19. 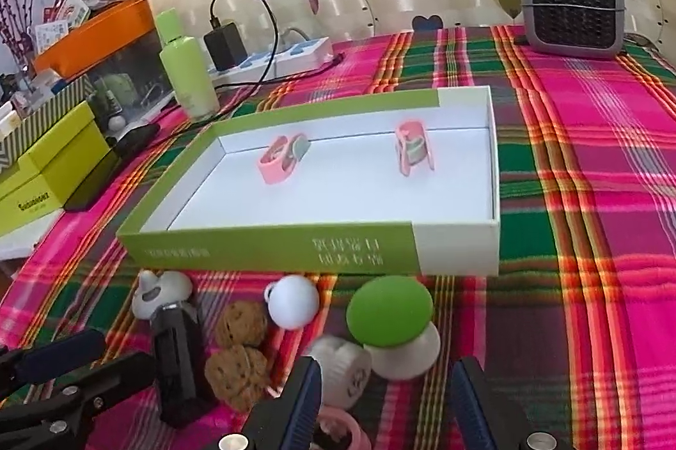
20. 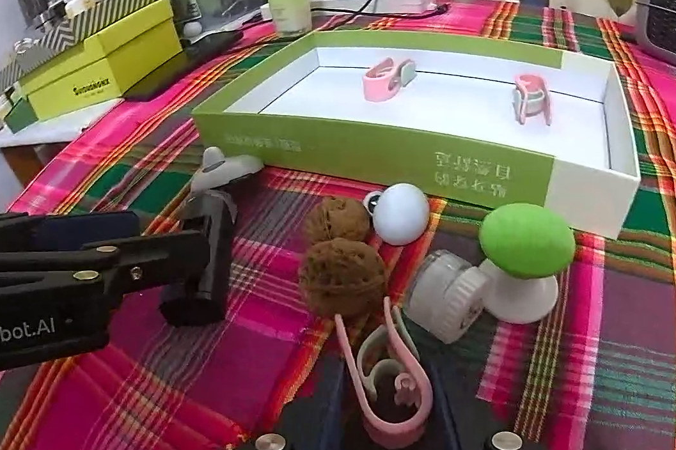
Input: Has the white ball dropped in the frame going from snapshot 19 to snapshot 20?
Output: no
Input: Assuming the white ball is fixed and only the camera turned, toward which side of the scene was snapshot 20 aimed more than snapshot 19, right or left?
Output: left
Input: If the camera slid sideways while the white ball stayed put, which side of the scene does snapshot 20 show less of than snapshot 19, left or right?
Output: right
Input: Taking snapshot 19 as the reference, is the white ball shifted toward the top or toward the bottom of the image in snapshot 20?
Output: toward the top
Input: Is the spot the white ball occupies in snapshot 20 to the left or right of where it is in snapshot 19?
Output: right
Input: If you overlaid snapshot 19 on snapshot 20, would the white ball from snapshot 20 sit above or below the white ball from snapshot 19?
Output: above
